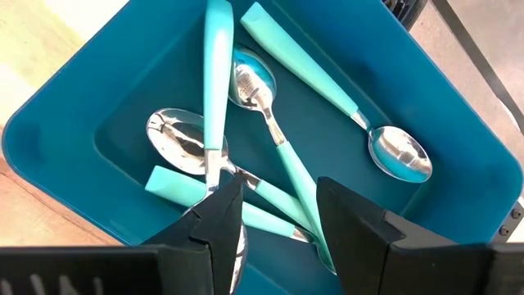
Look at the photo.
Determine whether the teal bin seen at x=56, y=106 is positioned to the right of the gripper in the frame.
no

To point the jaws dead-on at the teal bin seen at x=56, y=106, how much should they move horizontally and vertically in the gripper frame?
left 0.110 m and up 0.028 m

